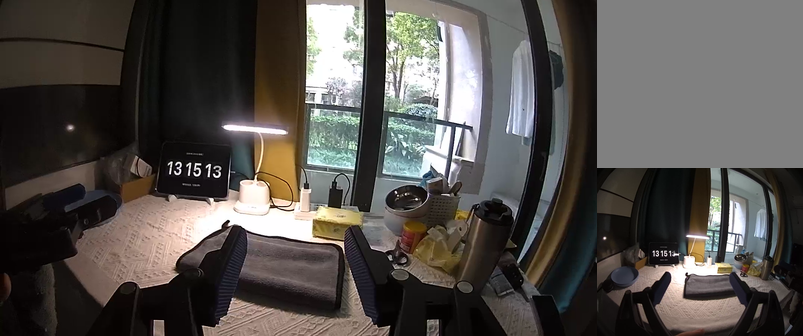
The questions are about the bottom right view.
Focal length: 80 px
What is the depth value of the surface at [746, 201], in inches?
The camera is 74.0 inches from the surface at [746, 201].
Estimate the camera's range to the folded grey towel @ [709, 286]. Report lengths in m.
I'd estimate 0.380 meters.
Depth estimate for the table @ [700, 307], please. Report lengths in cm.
It's roughly 24.8 centimeters from the lens.
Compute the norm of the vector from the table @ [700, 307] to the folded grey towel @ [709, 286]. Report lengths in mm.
Somewhere around 145 millimeters.
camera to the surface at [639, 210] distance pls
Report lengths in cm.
Approximately 44.5 centimeters.
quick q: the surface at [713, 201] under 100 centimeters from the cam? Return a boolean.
False
